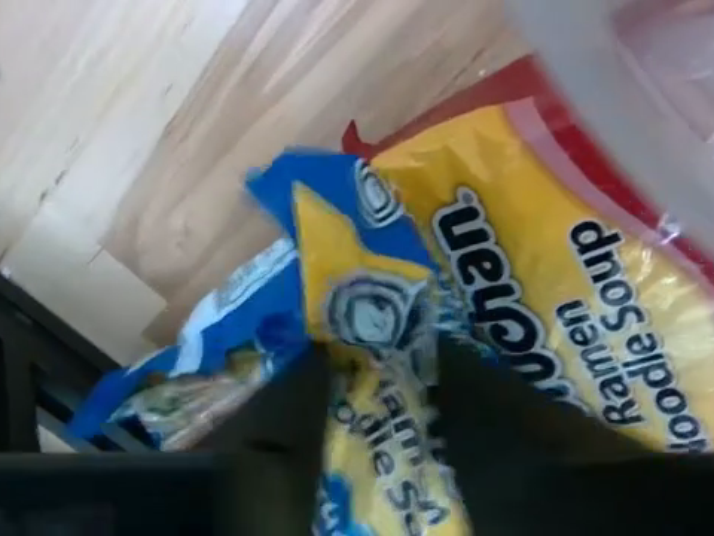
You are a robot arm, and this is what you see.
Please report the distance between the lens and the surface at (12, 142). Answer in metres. 0.124 metres
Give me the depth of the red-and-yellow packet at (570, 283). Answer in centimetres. 9.8 centimetres
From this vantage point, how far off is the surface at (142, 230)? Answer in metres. 0.133 metres
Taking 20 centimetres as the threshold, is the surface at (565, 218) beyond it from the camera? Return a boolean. false
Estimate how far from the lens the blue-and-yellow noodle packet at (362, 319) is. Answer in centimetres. 9.2 centimetres
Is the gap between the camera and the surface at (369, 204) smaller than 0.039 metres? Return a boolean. false
